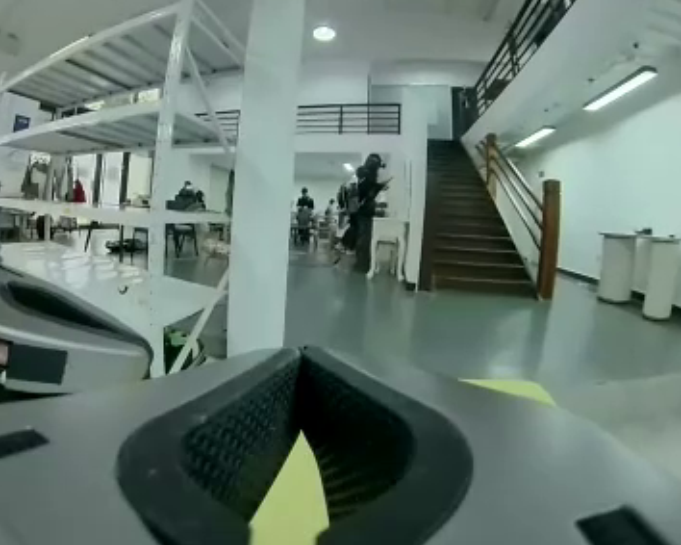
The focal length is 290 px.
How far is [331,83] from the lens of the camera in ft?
20.85

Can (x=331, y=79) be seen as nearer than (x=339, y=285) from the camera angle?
No

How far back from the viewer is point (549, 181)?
2.76 metres

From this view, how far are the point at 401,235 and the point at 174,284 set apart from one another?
9.359 feet

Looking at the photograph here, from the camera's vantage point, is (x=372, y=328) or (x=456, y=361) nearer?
(x=456, y=361)

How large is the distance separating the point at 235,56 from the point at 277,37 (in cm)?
25.2

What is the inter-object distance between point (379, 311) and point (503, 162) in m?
3.44

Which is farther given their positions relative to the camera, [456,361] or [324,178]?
[324,178]

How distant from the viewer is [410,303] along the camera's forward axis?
283.9 centimetres

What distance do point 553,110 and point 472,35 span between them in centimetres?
343.2

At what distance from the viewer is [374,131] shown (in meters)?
6.61

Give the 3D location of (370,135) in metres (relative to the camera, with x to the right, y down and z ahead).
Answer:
(0.791, -3.272, 6.528)

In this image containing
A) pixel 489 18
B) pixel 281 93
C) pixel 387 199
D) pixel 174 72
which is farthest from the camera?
pixel 489 18

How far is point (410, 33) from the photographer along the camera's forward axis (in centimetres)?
533.6

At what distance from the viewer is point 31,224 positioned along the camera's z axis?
11.364 ft

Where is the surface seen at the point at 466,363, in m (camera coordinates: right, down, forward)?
(0.755, 0.558, 1.732)

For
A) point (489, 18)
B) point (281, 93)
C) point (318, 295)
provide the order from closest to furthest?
point (281, 93) → point (318, 295) → point (489, 18)

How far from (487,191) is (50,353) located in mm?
5342

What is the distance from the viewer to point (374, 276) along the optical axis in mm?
3797

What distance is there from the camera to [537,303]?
112.37 inches

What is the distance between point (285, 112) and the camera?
4.179ft

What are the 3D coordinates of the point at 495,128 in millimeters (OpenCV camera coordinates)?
(2713, -2312, 4297)

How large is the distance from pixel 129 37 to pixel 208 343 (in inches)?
69.17
